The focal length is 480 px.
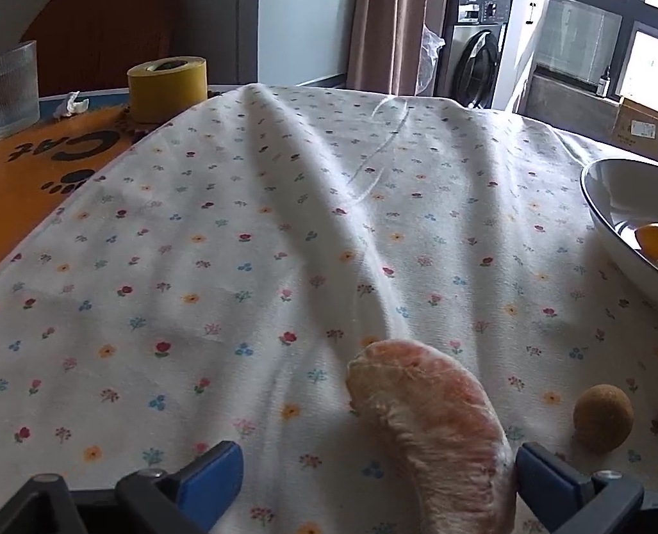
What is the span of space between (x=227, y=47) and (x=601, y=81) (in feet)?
7.334

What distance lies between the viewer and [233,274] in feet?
0.771

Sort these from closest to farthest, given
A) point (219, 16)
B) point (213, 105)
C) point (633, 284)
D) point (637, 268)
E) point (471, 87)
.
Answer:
1. point (637, 268)
2. point (633, 284)
3. point (213, 105)
4. point (219, 16)
5. point (471, 87)

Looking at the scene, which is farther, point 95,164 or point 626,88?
point 626,88

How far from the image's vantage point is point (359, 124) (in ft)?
1.362

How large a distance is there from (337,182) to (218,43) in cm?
77.3

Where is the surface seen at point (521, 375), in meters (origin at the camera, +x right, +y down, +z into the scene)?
(0.082, 0.045, 0.189)

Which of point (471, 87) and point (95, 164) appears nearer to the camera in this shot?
point (95, 164)

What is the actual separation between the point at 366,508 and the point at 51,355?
0.153m

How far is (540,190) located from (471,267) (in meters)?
0.132

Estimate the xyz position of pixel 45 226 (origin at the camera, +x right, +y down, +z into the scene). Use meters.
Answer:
(-0.181, -0.032, 0.265)

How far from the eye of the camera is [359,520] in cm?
13.8

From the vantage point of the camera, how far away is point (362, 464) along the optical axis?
0.155 meters

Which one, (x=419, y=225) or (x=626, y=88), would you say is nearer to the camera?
(x=419, y=225)

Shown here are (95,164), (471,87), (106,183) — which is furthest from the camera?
(471,87)

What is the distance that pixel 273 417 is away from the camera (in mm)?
169

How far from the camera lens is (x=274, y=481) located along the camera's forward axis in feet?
0.488

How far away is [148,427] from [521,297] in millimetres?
184

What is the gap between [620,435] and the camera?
0.150 m

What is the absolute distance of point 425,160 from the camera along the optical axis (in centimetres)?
35.7

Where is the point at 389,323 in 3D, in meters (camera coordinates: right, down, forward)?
(0.026, 0.024, 0.201)

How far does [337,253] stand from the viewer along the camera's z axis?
0.239 meters

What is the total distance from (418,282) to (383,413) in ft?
0.338
